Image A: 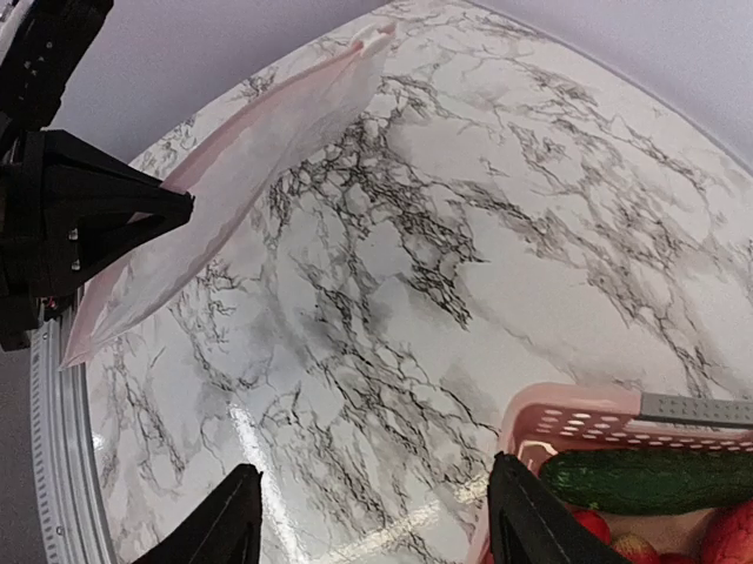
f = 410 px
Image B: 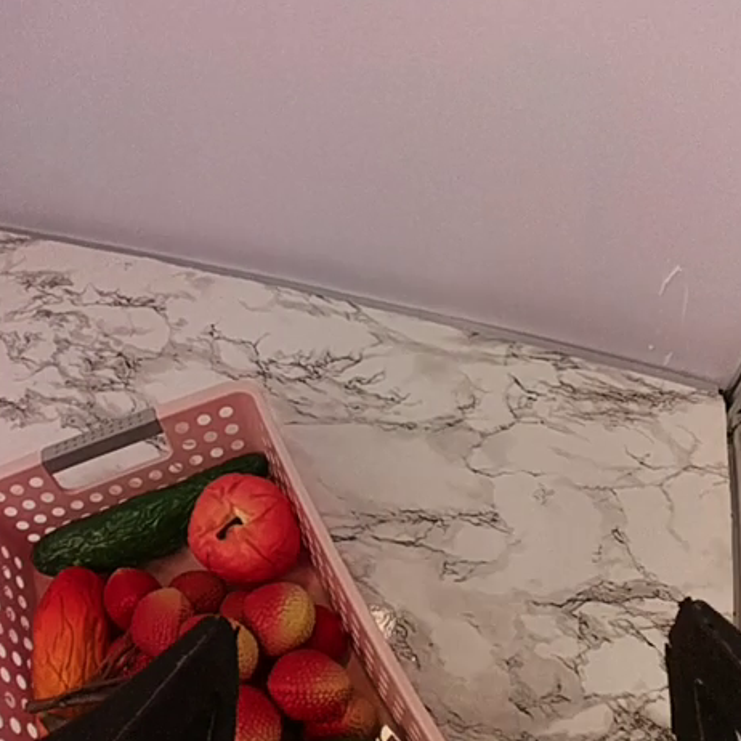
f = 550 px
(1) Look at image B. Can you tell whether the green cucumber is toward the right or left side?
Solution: left
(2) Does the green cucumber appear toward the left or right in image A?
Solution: right
